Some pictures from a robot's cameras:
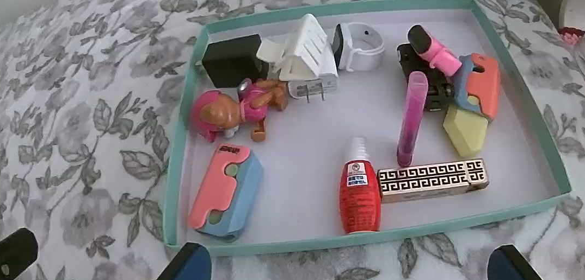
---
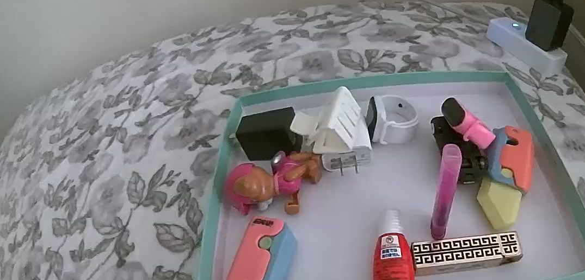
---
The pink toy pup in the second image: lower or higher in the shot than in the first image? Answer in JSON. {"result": "lower"}
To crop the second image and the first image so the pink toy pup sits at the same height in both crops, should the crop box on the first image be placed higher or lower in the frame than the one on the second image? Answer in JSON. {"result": "higher"}
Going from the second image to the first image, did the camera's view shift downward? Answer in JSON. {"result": "yes"}
